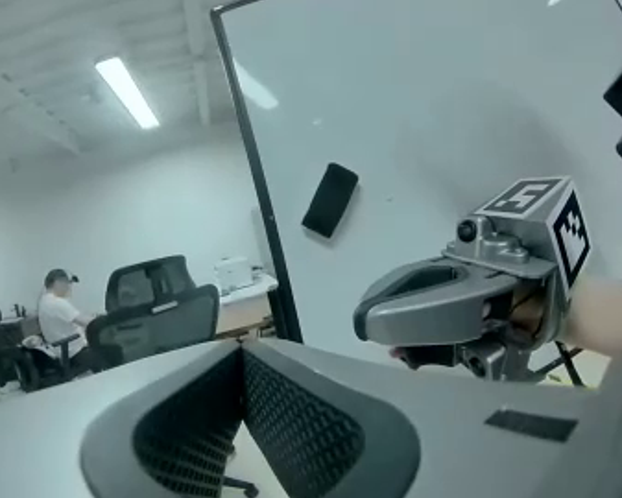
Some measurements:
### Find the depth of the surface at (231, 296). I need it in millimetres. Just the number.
2237

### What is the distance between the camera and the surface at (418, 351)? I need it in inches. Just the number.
9.0

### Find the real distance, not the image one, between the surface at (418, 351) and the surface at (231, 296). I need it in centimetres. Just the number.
215.7

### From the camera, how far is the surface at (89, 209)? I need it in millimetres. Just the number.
2731

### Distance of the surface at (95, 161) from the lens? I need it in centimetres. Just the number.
271.6

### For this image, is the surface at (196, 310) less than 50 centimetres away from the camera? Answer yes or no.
No

